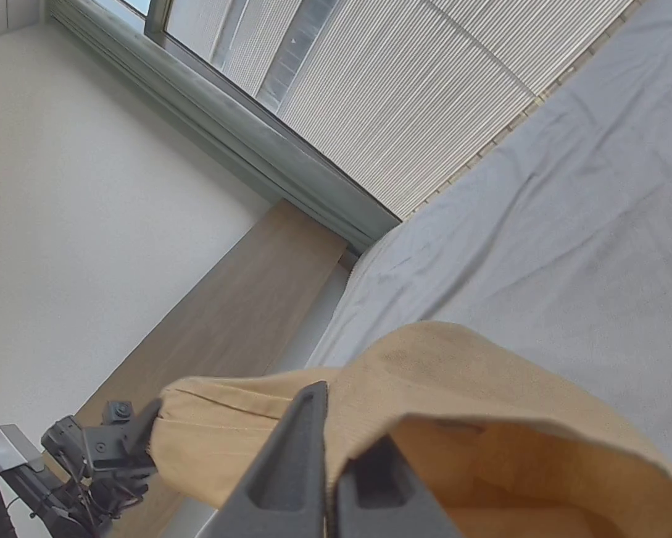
When you look at this photo, can you tell me which of the two, the spot at pixel (285, 315) or the spot at pixel (307, 216), is positioned farther away from the camera that took it?
The farther one is the spot at pixel (307, 216).

i need the depth for the spot at pixel (451, 223)
In inches, please.
Roughly 34.8 inches from the viewpoint.

What's the z-distance of the spot at pixel (265, 338) from the camera, in inches?
It's 44.9 inches away.

